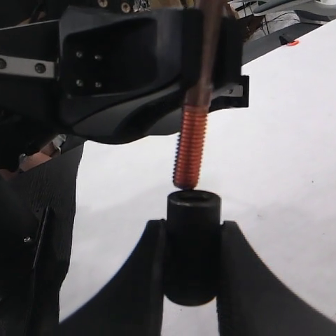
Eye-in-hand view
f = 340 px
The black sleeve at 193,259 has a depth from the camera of 108 mm.
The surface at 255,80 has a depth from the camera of 595 mm.
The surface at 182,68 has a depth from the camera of 110 mm.
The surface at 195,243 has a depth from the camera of 107 mm.
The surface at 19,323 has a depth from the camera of 345 mm.
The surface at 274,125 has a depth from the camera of 448 mm.
